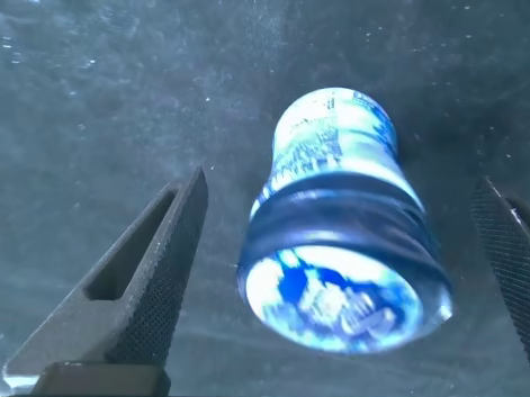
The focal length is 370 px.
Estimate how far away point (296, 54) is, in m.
0.130
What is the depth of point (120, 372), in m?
0.061
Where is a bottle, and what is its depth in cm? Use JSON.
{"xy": [343, 282], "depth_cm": 7.7}
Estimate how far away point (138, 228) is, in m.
0.096
